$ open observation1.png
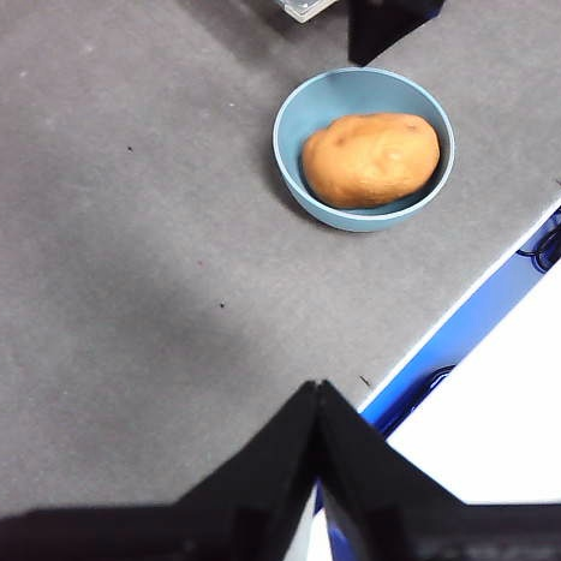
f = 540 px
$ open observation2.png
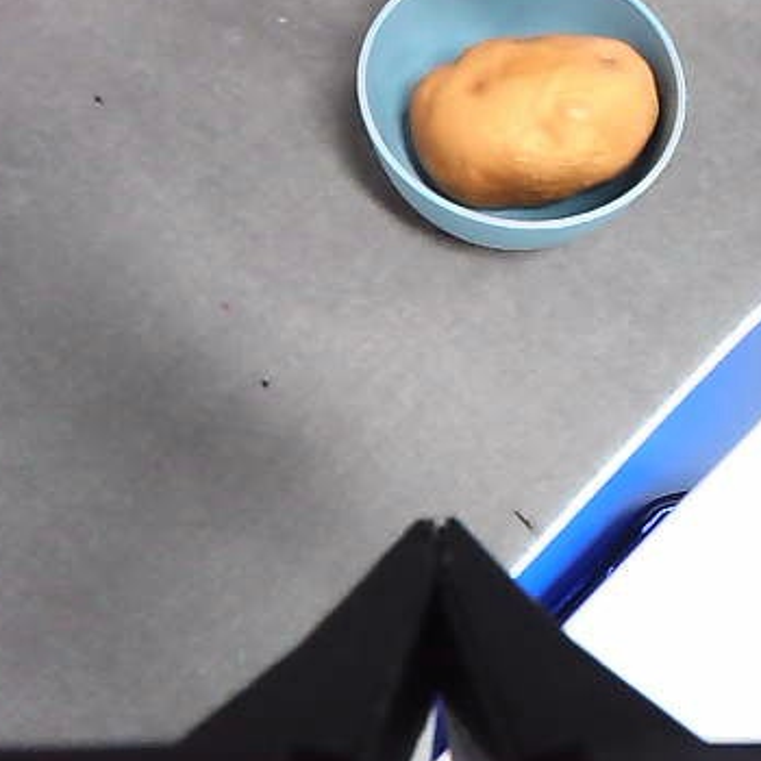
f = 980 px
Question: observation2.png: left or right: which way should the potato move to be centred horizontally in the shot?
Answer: Left.

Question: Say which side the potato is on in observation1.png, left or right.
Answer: Right.

